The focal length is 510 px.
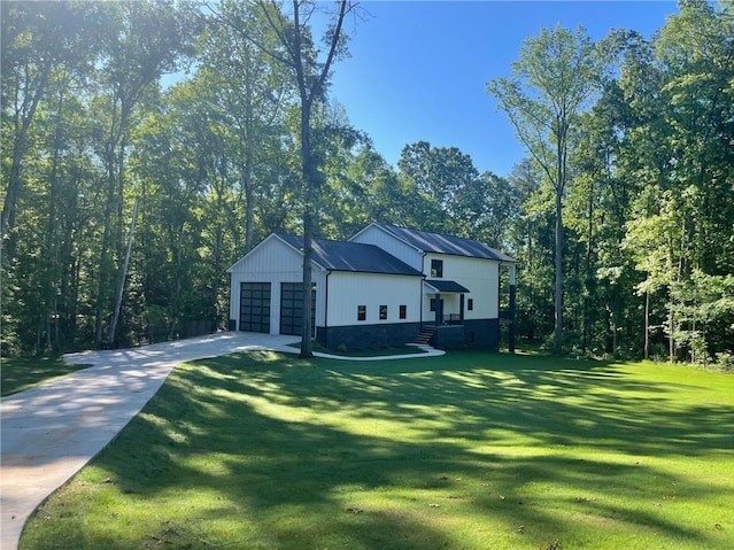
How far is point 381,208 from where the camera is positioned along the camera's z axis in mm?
45405

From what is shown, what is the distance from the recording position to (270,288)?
2643cm

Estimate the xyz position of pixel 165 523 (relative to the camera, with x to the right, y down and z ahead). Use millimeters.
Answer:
(-1810, 2234, 4604)

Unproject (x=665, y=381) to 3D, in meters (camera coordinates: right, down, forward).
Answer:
(10.61, 3.80, 18.14)

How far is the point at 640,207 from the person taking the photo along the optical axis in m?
27.5

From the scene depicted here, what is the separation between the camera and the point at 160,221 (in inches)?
1177

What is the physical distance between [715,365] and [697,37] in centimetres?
1500

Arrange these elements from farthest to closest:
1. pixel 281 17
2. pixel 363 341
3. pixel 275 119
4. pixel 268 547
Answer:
pixel 275 119, pixel 363 341, pixel 281 17, pixel 268 547

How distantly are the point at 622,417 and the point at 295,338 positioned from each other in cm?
1598

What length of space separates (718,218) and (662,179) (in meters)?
3.54

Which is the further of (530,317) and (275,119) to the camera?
(530,317)

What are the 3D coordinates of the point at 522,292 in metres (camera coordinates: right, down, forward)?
(13.05, 1.45, 42.99)

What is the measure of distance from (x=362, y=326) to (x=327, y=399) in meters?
13.0

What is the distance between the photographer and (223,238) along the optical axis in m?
35.5

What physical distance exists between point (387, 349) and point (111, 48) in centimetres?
1840

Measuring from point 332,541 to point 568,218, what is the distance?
33557 mm

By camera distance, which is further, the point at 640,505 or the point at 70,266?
the point at 70,266

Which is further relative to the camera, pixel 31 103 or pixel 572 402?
pixel 31 103

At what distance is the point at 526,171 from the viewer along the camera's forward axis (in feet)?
170

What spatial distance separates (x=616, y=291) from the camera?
106 ft

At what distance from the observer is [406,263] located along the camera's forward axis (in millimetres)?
29951

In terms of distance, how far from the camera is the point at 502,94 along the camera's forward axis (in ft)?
99.8

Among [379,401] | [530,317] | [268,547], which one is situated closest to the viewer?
[268,547]
